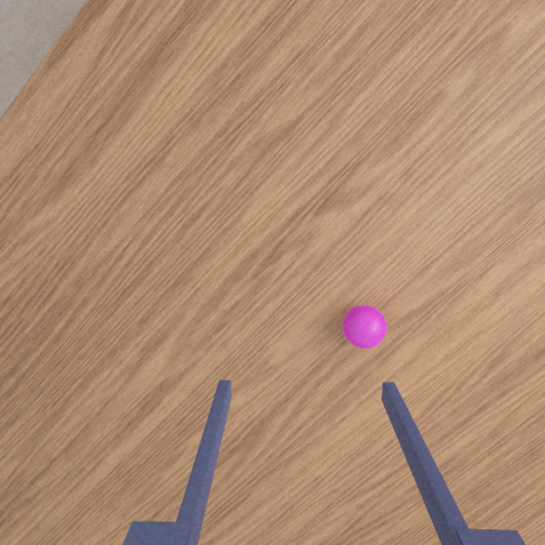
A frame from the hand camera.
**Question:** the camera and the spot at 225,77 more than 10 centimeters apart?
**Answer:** yes

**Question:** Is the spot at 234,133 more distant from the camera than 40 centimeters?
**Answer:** no

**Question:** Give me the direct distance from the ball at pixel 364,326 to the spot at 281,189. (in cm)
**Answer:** about 10.5 centimeters

